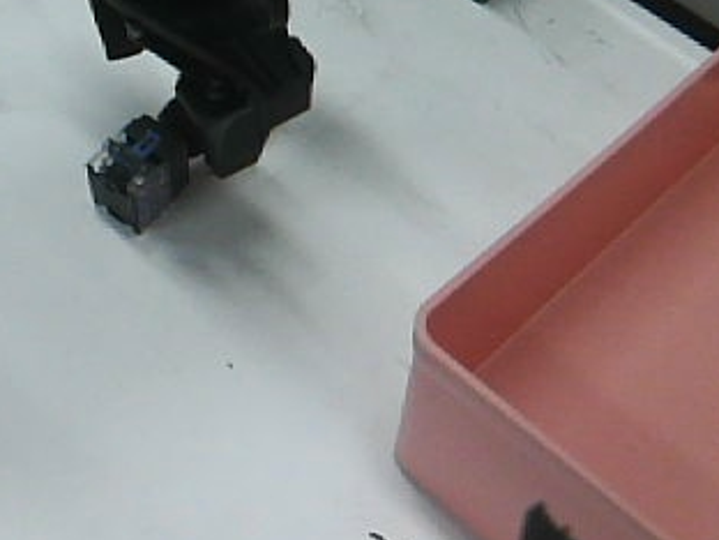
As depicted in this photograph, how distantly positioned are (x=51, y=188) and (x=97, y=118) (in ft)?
0.160

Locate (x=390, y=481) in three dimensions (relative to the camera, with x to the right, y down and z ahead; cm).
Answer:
(1.3, 8.7, 46.7)

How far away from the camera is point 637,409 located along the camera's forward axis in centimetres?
50.1

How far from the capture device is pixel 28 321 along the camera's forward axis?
1.580 feet

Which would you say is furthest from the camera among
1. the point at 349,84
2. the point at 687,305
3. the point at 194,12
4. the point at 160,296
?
the point at 349,84

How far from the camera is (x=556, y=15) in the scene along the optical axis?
0.645 m

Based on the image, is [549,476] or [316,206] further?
[316,206]

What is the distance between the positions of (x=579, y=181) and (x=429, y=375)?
99 mm

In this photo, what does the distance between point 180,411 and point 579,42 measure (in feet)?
1.019

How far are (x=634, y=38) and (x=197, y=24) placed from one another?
30.5 cm

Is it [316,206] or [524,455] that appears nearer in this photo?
[524,455]

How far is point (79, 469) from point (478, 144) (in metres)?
0.262

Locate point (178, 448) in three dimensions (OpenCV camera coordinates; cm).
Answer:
(-7.4, 7.4, 46.0)

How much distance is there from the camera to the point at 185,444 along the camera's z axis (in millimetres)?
461

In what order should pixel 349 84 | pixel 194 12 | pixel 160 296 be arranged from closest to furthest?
pixel 194 12, pixel 160 296, pixel 349 84

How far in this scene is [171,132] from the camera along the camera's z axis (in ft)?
1.663

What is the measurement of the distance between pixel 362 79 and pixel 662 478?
0.817 feet

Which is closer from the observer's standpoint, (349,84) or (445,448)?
(445,448)

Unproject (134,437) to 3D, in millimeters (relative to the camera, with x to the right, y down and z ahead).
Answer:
(-92, 69, 459)

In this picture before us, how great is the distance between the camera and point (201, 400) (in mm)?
474

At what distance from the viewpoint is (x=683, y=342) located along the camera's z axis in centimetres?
52.5

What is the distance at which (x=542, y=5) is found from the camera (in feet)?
2.128

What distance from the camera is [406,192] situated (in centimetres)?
55.8
